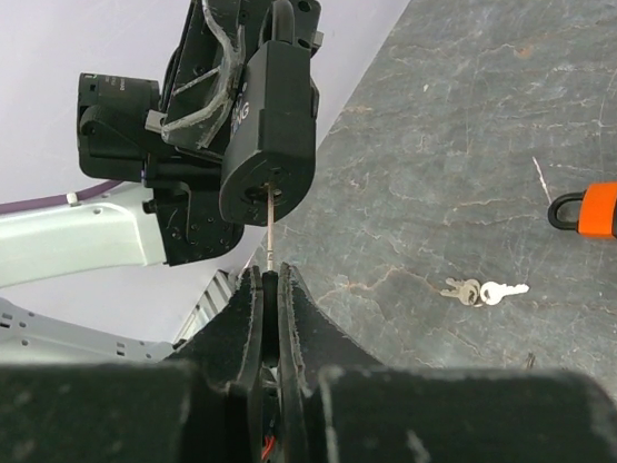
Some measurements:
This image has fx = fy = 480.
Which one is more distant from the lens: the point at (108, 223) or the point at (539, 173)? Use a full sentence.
Ranking the point at (108, 223) and the point at (539, 173) by depth, the farther comes out as the point at (539, 173).
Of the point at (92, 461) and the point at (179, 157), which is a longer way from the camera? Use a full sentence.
From the camera's viewpoint, the farther of the point at (92, 461) and the point at (179, 157) is the point at (179, 157).
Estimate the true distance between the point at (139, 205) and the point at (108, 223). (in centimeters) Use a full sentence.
From the point at (139, 205) to the point at (108, 223) it is 2.6 centimetres.
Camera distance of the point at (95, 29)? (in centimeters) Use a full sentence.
Looking through the camera, the point at (95, 29) is about 60.8 centimetres away.
